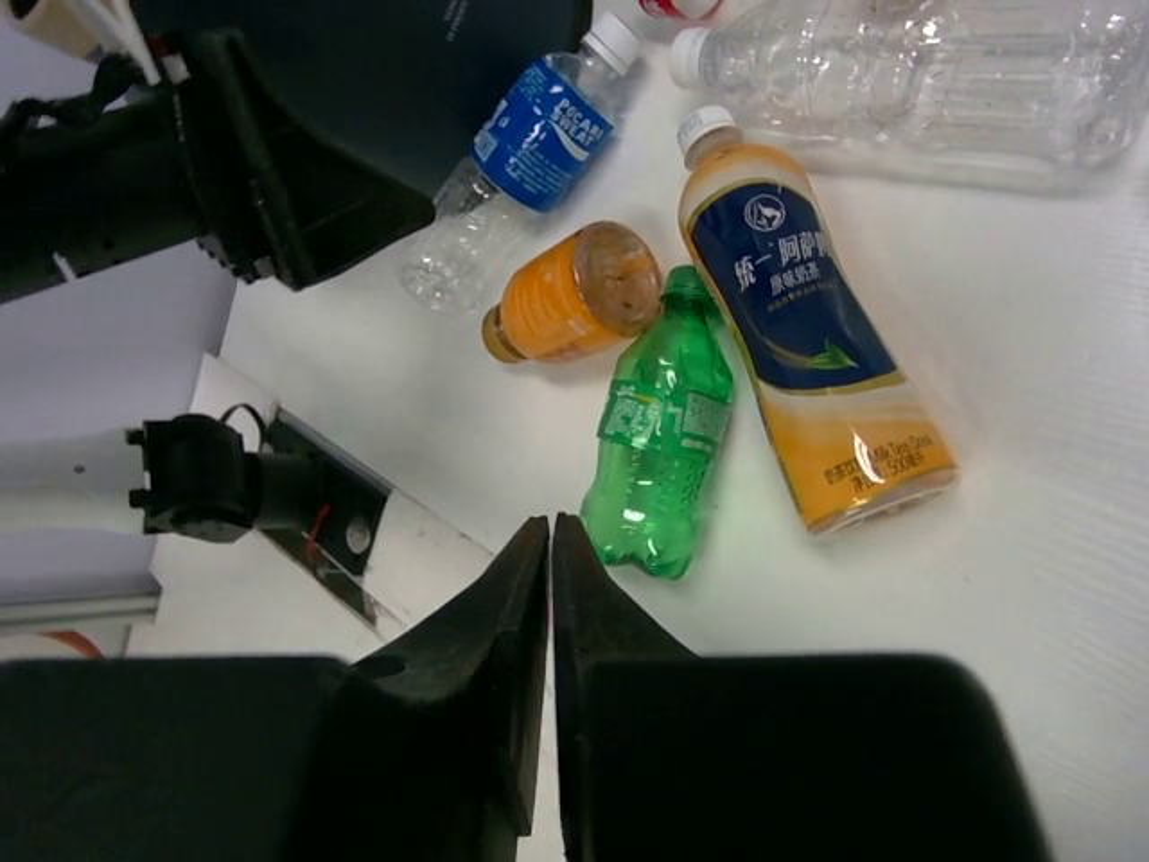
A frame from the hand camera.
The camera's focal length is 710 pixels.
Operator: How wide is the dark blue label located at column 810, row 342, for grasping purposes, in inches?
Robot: 1.9
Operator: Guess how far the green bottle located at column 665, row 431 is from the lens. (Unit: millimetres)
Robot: 336
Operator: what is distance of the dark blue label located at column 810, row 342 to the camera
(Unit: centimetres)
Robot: 29.0
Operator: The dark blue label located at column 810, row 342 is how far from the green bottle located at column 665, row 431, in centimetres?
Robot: 8.0
